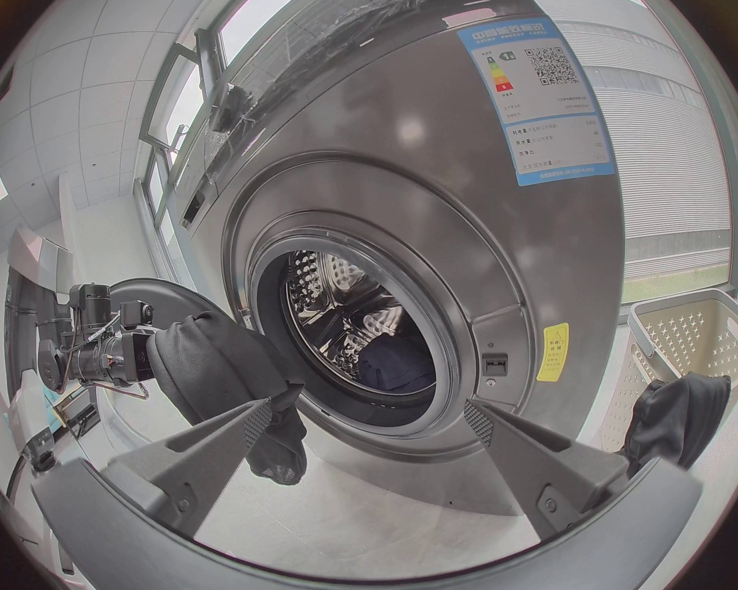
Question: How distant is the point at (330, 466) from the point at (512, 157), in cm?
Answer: ~73 cm

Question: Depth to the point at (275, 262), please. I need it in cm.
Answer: ~26 cm

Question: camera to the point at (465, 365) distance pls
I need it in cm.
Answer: ~17 cm

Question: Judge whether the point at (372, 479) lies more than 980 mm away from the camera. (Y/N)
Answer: N

